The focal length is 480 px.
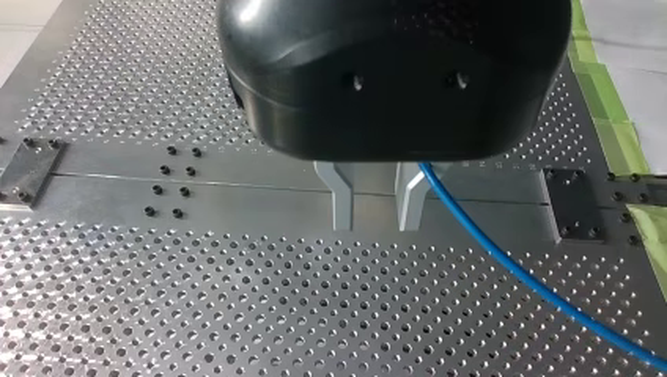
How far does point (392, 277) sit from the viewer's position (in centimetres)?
48.7

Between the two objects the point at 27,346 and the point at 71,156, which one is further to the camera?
the point at 71,156

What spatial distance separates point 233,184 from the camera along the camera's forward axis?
553mm

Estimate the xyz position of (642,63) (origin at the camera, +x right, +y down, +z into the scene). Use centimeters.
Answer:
(45.3, -20.9, 71.5)

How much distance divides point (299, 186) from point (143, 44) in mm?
351

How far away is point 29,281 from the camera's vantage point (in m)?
0.47

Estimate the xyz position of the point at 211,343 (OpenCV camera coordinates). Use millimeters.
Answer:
(-118, 129, 443)

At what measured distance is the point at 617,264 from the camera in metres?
0.50

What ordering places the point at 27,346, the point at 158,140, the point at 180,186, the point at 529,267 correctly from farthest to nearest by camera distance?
the point at 158,140, the point at 180,186, the point at 529,267, the point at 27,346

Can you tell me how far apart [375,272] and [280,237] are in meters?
0.11

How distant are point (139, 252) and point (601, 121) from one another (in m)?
0.59

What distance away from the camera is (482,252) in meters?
0.51

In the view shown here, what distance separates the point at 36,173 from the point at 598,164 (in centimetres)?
66.4

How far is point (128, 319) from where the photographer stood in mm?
454

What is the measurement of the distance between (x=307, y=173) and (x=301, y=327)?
0.19 m

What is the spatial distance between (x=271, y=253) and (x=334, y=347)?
0.12m

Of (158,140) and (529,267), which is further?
(158,140)

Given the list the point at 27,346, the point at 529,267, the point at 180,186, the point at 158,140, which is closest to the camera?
the point at 27,346

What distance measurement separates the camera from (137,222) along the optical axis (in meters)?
0.52

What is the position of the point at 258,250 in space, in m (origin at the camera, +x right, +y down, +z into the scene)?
(-0.084, 0.050, 0.501)

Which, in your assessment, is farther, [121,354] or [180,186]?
[180,186]

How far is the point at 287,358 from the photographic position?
0.44 meters

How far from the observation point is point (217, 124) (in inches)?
23.98
